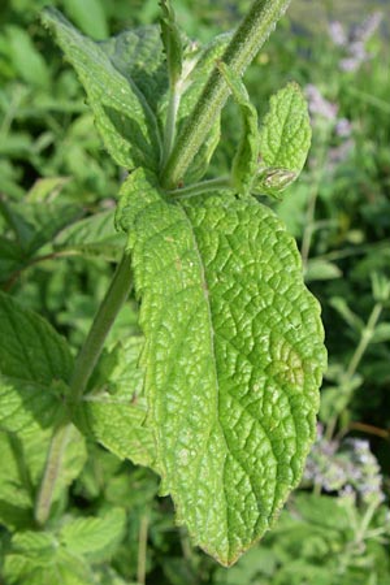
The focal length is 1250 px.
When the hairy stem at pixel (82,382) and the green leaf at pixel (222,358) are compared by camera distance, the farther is the hairy stem.
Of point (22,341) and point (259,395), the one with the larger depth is point (22,341).
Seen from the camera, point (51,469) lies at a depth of 286mm.
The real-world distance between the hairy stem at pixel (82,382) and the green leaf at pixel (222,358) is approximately 56mm.
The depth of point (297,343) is 214mm.
